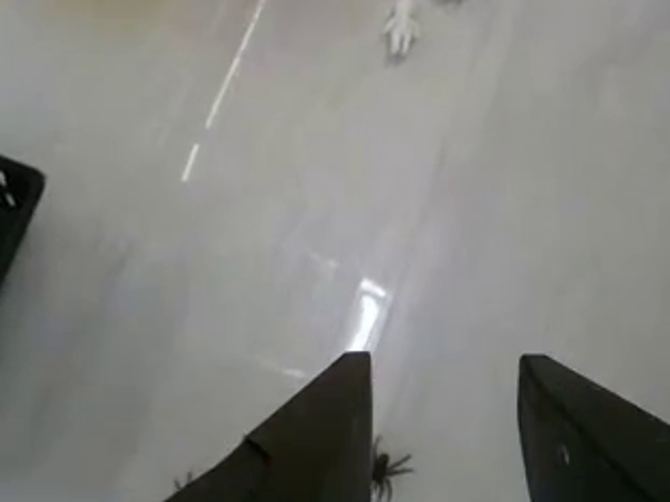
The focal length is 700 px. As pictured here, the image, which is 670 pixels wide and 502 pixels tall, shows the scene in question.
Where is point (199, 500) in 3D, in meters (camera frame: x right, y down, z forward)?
(-0.012, 0.022, 0.063)

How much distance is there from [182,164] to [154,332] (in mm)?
88

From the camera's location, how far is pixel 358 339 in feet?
1.221

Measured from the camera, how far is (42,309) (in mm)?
347

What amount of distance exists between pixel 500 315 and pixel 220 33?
8.65 inches

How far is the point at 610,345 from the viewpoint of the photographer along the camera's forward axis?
0.398 m

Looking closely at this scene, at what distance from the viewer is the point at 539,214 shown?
1.324 feet

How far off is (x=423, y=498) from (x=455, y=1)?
11.30 inches

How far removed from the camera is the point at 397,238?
38.5 cm

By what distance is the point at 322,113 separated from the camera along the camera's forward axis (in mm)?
389

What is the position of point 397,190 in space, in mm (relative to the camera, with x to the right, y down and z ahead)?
(35, -34, 390)

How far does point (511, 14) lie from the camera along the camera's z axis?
422mm

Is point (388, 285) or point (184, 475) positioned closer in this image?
point (184, 475)

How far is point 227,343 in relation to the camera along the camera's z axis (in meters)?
0.360

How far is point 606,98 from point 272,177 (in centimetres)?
21.5

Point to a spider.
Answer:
(384,472)

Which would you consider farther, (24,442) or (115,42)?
(115,42)

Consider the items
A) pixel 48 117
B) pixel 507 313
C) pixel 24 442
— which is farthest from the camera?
pixel 507 313
